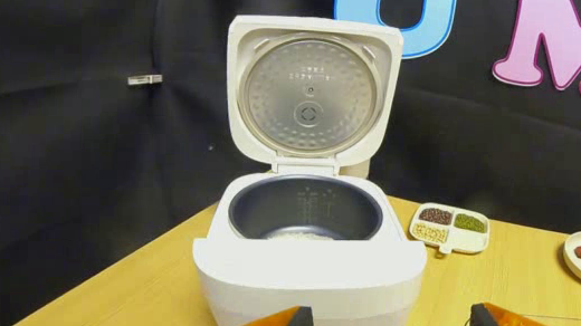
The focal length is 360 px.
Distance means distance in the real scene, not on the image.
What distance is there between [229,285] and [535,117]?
714mm

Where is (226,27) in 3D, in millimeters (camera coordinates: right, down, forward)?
(-196, -412, 912)

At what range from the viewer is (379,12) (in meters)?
0.73

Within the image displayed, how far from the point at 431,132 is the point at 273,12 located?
52.5 cm

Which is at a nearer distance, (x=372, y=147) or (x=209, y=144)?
(x=372, y=147)

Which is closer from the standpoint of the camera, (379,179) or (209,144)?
(379,179)

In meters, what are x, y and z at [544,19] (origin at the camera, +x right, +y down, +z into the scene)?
(0.514, -0.352, 0.553)

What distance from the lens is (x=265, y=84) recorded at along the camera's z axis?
1.644 ft

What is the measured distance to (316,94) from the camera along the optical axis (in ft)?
1.67

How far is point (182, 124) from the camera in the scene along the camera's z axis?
1039 mm

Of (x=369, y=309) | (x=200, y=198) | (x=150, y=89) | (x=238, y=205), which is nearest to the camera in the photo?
(x=369, y=309)

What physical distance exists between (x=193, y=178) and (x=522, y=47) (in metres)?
1.00

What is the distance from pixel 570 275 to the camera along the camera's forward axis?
18.51 inches

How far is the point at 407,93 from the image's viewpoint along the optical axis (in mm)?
763

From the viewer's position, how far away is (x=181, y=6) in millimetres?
912

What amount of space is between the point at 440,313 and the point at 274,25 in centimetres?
51.0

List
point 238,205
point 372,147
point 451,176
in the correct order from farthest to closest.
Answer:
point 451,176, point 372,147, point 238,205

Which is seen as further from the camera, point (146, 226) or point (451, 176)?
point (146, 226)

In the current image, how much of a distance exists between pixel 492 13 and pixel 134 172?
3.498 ft

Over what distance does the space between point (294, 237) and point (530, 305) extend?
0.40 meters

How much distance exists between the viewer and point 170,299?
478mm

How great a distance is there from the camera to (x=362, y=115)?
1.716 ft

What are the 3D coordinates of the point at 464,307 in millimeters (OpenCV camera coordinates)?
(243, 252, 447)
